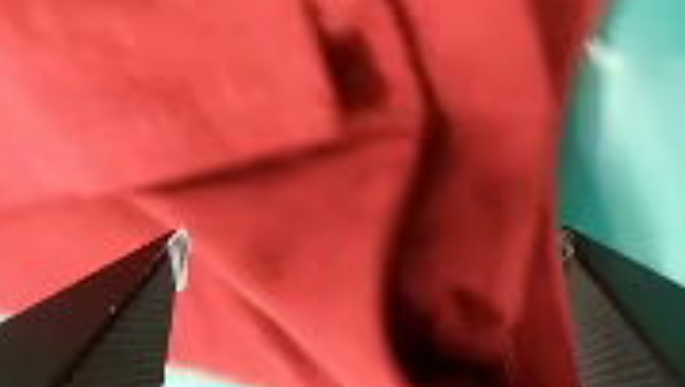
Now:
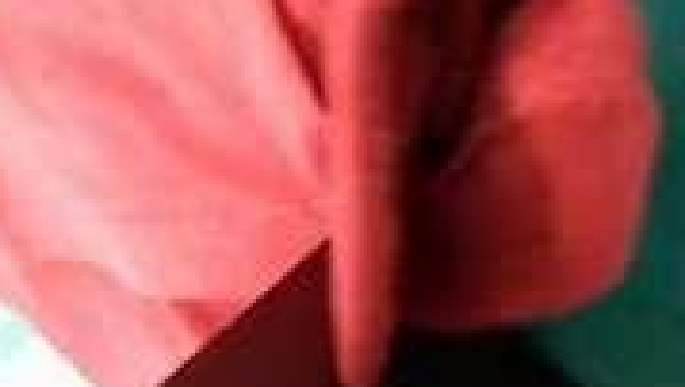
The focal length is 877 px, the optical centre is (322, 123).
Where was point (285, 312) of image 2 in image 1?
on the gripper
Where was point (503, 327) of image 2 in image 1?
on the gripper
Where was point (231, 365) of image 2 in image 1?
on the gripper
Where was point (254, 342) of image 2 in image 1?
on the gripper
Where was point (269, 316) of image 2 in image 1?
on the gripper
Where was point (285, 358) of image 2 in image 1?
on the gripper
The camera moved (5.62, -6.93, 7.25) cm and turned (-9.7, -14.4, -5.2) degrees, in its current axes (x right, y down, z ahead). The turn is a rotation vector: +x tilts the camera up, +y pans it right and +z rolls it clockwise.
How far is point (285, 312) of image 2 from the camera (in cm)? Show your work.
In image 1: it moves with the camera, so can't triangulate
Estimated depth ≈ 12.8 cm
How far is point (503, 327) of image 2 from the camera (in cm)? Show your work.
In image 1: it moves with the camera, so can't triangulate
Estimated depth ≈ 12.6 cm
